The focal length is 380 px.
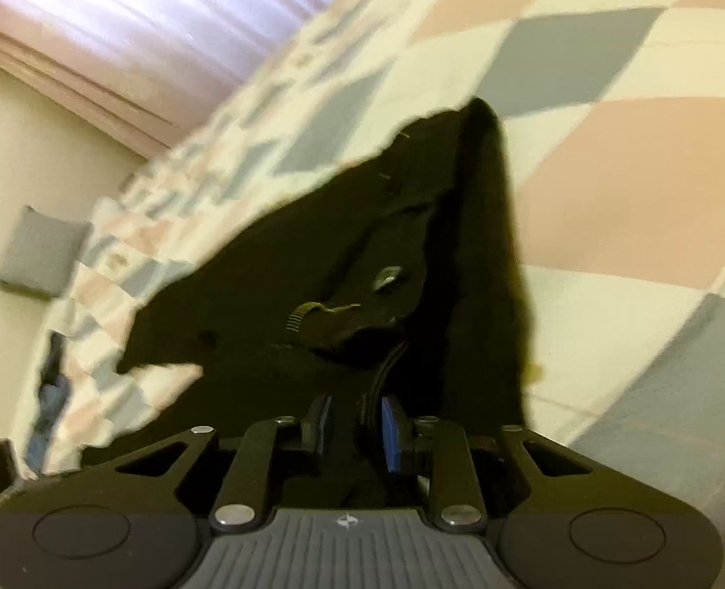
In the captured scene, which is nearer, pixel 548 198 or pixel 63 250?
pixel 548 198

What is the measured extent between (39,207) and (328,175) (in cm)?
182.8

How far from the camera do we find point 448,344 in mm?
159

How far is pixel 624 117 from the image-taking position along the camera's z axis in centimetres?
16.1

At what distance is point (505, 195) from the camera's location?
20.1cm

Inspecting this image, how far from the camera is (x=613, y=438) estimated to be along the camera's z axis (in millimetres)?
115

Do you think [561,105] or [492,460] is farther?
[561,105]

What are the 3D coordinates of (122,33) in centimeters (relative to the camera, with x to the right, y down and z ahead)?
(-115.5, -131.6, 125.5)

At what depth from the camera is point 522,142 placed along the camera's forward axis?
21.0 cm

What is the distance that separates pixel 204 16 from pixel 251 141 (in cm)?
125.9

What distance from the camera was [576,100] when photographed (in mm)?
190

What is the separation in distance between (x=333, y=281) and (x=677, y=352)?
0.629 feet

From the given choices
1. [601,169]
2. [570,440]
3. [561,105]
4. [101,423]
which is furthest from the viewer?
[101,423]

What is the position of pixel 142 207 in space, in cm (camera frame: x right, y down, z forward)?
(-69.9, -29.1, 105.1)

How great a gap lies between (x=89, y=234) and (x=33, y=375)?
0.687 m

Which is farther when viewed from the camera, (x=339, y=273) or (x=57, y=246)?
(x=57, y=246)

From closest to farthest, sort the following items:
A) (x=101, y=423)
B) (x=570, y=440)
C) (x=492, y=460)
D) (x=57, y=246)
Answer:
(x=492, y=460)
(x=570, y=440)
(x=101, y=423)
(x=57, y=246)

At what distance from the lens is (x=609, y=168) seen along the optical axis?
160 mm

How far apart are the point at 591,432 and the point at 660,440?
0.099 ft

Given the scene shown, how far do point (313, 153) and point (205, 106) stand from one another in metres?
1.708

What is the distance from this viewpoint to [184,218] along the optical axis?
806 millimetres

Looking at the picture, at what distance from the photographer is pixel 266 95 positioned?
805 millimetres

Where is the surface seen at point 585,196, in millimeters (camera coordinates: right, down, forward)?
(113, -52, 166)
